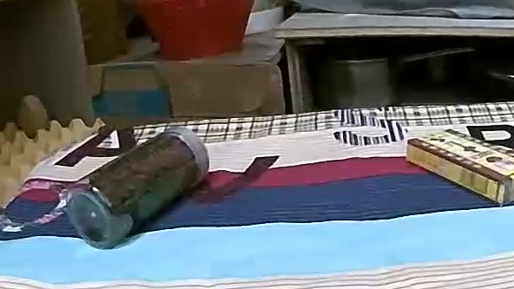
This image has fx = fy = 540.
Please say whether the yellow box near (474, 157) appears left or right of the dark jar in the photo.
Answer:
right
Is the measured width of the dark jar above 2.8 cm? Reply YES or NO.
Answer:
YES
